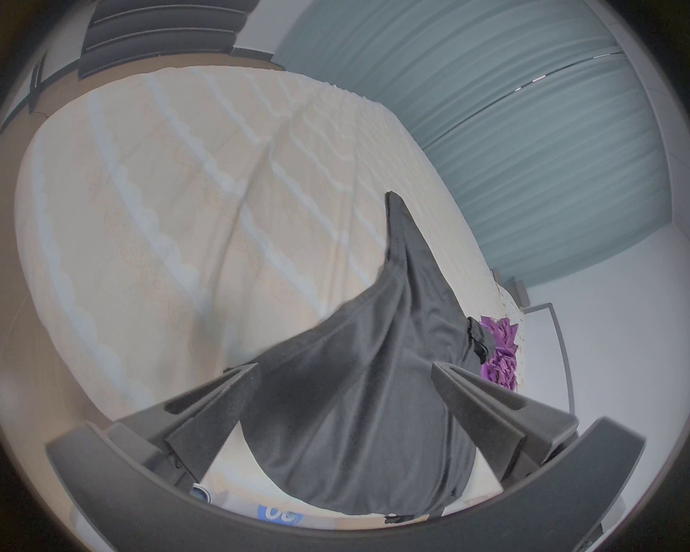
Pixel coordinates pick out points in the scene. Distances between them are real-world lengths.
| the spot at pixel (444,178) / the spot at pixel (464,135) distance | 37.2 cm. |
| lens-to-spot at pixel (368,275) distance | 22.4 cm. |
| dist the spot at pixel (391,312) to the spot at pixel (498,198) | 166.2 cm. |
